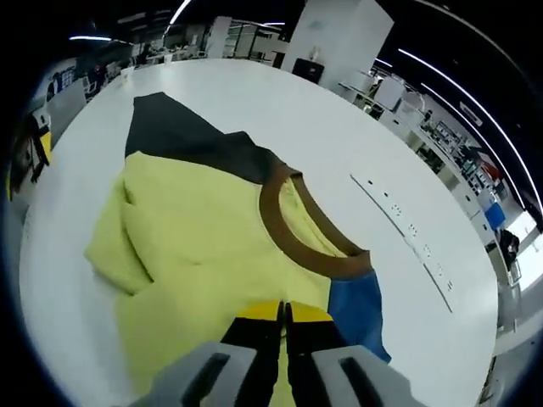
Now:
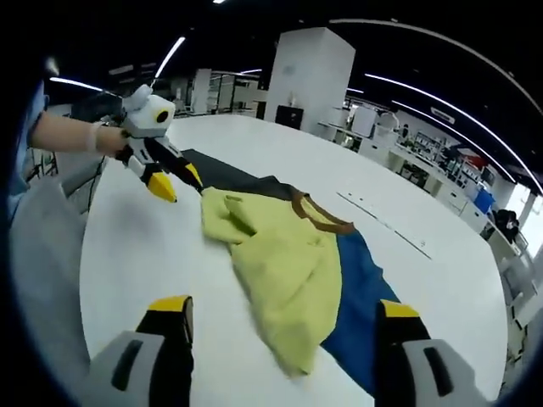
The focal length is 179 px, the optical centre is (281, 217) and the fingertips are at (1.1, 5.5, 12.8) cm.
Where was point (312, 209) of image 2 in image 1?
[301, 211]
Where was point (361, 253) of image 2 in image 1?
[367, 324]
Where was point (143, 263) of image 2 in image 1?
out of view
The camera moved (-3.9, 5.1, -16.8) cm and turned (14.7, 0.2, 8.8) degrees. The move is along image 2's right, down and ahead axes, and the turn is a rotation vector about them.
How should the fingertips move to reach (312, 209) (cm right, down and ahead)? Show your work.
Match in image 1: (301, 211)
Lens distortion: small
With the camera's turn undone = (301, 211) rotated by (-14.7, -0.2, -8.8) degrees = (303, 254)
Shift in y = 254 - 209 = 45 px
Pixels from centre = 254 - 217 = 37 px
Depth = (focal length × move down - pixels from centre × move ahead) / shift = (179 × 5.1 - 37 × (-16.8)) / 45 = (912.9 - (-621.6)) / 45 = 1534.5 / 45 = 34.1 cm
Right of the camera = (x - centre x) × depth / focal length = (312 - 281) × 34.1 / 179 = 5.9 cm
Down from the camera = (y - centre y) × depth / focal length = (209 - 217) × 34.1 / 179 = -1.5 cm
From the fingertips = (right, down, depth) - fingertips = (5.9, -1.5, 34.1) - (1.1, 5.5, 12.8) = (4.8, -7.0, 21.3) cm
Would closing now pinch that exact spot? no
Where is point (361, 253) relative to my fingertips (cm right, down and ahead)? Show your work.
Match in image 1: (367, 324)
Lens distortion: too large to triangulate
Estimated depth ≈ 26.1 cm
Right of the camera ≈ 12.5 cm
Down from the camera ≈ 5.7 cm
From the fingertips = (right, down, depth) - fingertips = (12.5, 5.7, 26.1) - (1.1, 5.5, 12.8) = (11.4, 0.2, 13.3) cm
Would closing now pinch that exact spot? no
